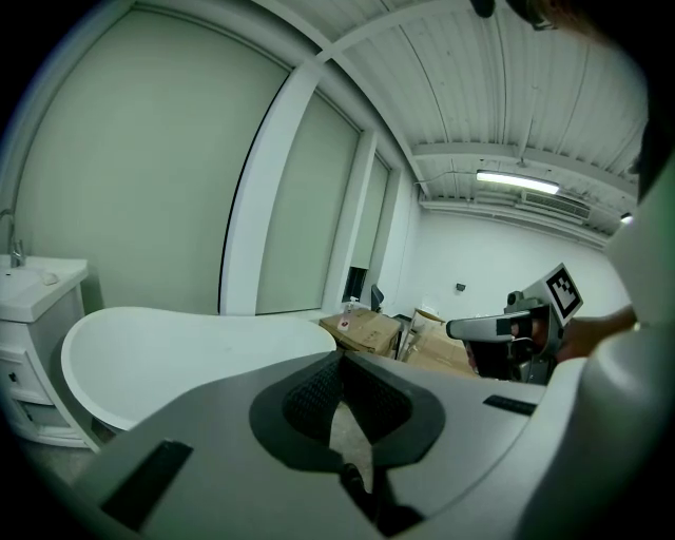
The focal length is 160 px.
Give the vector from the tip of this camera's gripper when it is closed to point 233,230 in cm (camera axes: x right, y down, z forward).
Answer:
(-64.8, -29.7, 73.9)

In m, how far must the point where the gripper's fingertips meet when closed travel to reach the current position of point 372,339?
1.14

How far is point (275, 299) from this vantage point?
4.425 ft

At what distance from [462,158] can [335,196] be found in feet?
6.95

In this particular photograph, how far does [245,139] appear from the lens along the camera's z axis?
0.82 m

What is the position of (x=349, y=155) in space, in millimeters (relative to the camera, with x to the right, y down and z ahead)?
(116, -1302, 1572)

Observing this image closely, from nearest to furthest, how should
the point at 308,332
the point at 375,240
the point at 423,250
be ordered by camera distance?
the point at 308,332
the point at 375,240
the point at 423,250

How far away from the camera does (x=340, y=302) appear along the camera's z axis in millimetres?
1754

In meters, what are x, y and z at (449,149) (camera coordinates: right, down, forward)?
(1.487, -1.639, 1.581)

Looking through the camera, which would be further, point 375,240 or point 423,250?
point 423,250

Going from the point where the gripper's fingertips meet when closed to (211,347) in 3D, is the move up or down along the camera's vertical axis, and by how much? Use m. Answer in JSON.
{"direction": "down", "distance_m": 0.407}

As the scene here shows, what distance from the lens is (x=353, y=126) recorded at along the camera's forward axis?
1451 mm

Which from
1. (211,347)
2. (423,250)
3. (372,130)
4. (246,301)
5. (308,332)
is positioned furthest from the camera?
(423,250)

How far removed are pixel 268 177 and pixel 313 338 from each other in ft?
3.67

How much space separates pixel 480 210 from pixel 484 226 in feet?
1.84

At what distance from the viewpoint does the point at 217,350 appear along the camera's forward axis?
0.78 metres

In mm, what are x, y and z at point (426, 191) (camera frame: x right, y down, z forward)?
(1783, -1623, 2832)

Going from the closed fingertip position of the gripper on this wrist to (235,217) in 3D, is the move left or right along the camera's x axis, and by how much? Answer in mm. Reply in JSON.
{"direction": "left", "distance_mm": 641}

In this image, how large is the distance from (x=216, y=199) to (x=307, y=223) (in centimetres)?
76.7

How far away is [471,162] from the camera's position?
1.73 meters

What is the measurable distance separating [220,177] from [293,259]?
858mm

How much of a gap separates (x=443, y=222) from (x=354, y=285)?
2.52 meters

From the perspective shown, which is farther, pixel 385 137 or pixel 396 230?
pixel 396 230

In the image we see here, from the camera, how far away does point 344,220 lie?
65.47 inches

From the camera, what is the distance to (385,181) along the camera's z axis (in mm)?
2261

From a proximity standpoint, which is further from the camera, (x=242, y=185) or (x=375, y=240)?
(x=375, y=240)

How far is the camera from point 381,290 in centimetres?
250.9
